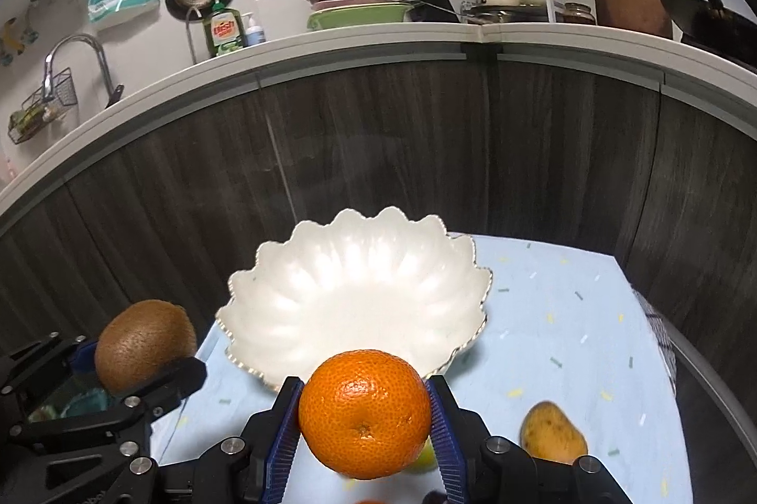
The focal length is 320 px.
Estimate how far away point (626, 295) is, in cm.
31.4
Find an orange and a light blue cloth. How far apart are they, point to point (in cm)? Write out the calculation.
Orange: pixel (363, 407), depth ~ 9.1 cm
Light blue cloth: pixel (567, 336), depth ~ 30.2 cm
Difference across the image ~ 22.3 cm
Depth difference = 30.2 - 9.1 = 21.1 cm
Straight-line distance = sqrt(difference across the image**2 + depth difference**2) = sqrt(22.3**2 + 21.1**2) = 30.7 cm
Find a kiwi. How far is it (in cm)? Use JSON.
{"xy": [150, 334], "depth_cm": 12.9}
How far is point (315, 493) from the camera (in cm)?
23.2
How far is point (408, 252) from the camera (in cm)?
40.6
